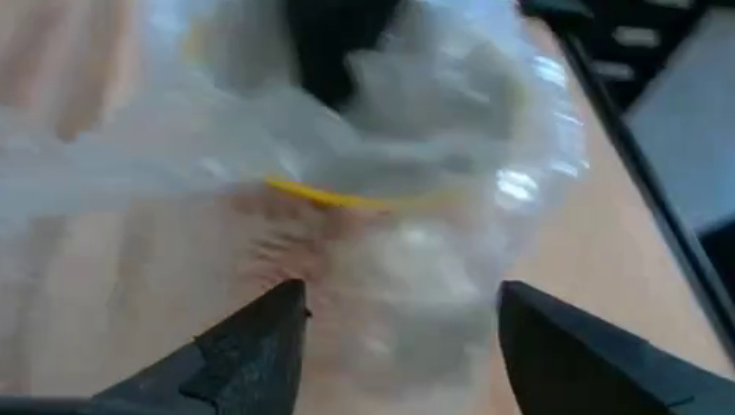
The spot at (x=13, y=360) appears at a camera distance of 16.3 cm.
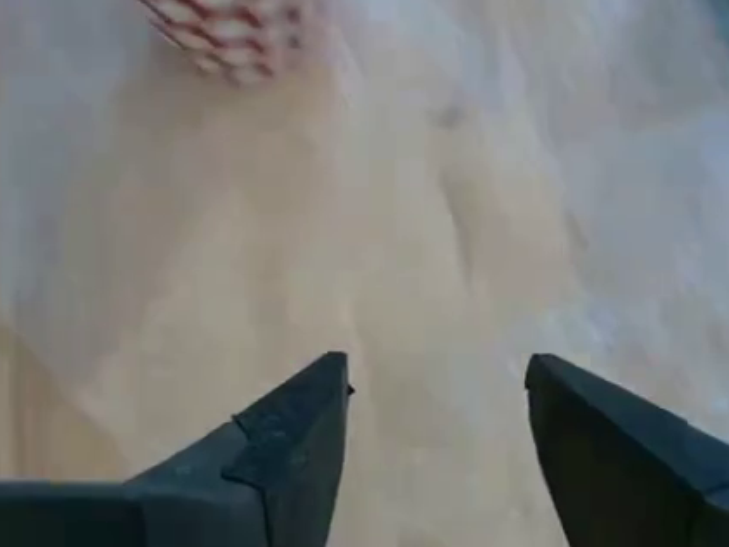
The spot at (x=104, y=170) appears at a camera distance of 21.4 cm.
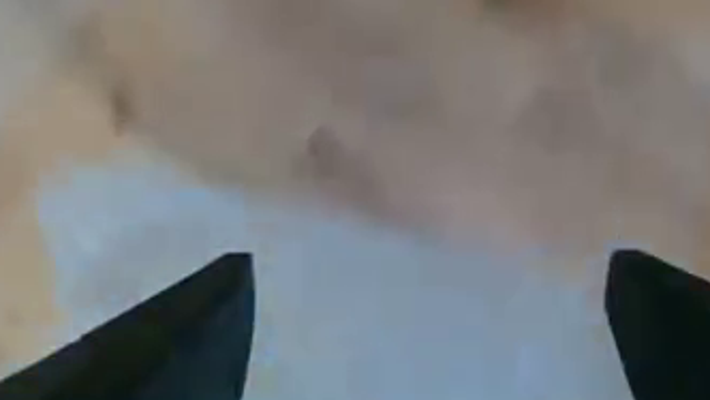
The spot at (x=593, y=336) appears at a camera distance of 33.3 cm.
